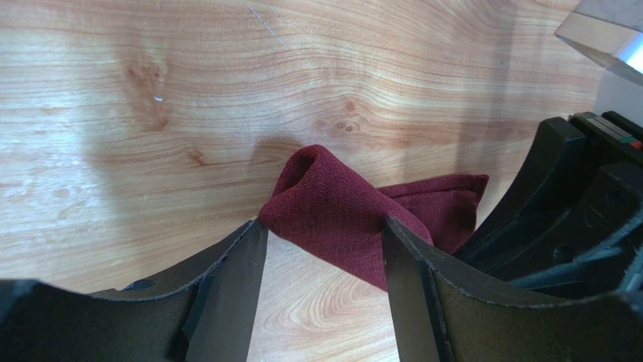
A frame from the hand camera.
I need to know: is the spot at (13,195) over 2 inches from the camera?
Yes
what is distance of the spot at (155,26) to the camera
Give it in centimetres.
12.0 centimetres
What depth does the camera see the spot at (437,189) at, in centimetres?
20.9 centimetres
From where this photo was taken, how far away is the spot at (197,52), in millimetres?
128 millimetres
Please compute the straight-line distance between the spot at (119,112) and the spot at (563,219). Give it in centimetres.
19.2 centimetres
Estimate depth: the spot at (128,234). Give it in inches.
5.1 inches
